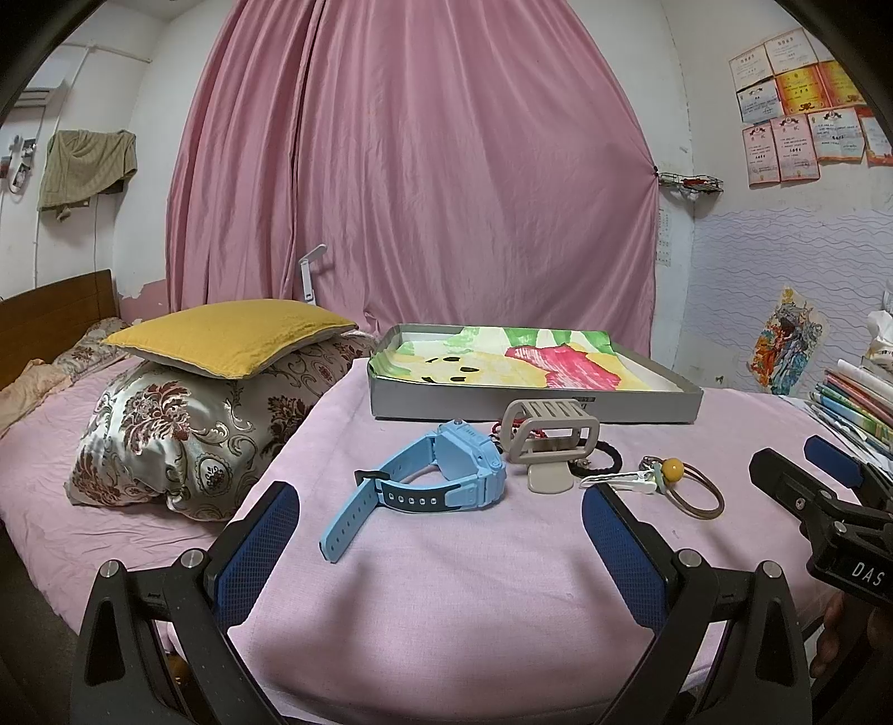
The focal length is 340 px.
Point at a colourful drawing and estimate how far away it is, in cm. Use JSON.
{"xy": [479, 356], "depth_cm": 47.0}
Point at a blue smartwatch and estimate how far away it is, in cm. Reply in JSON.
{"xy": [466, 457], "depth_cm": 18.4}
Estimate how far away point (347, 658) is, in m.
0.098
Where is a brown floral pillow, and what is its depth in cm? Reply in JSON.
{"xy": [190, 439], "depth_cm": 40.4}
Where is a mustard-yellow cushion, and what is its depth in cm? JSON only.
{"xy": [230, 341], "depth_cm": 48.4}
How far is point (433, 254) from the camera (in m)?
1.334
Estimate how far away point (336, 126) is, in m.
1.143
